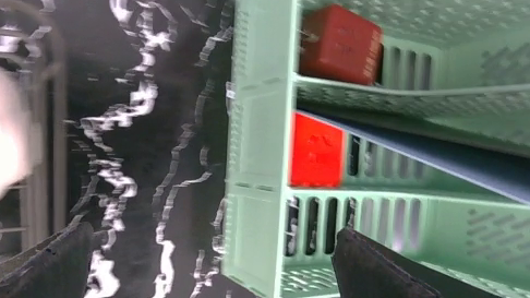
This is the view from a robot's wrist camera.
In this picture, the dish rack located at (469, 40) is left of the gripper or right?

right

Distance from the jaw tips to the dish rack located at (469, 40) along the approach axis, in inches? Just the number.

12.3

